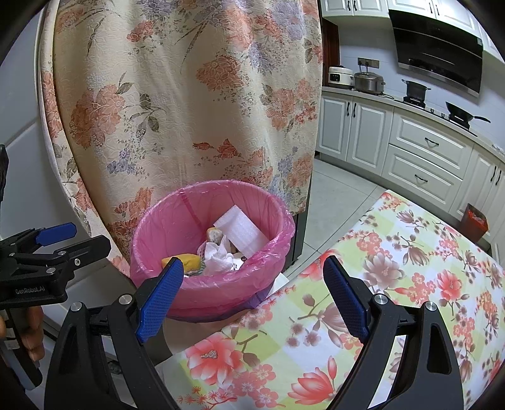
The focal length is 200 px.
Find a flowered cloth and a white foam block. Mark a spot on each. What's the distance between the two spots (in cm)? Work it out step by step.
Flowered cloth: at (290, 353), depth ≈ 18.5 cm
White foam block: at (235, 225), depth ≈ 33.2 cm
Difference across the image ≈ 16.5 cm
Depth difference = 33.2 - 18.5 = 14.7 cm
Distance = √(difference across the image² + depth difference²) = √(16.5² + 14.7²) = 22.1 cm
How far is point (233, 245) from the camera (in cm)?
34.8
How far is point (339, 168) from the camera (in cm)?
178.6
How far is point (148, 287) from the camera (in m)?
0.08
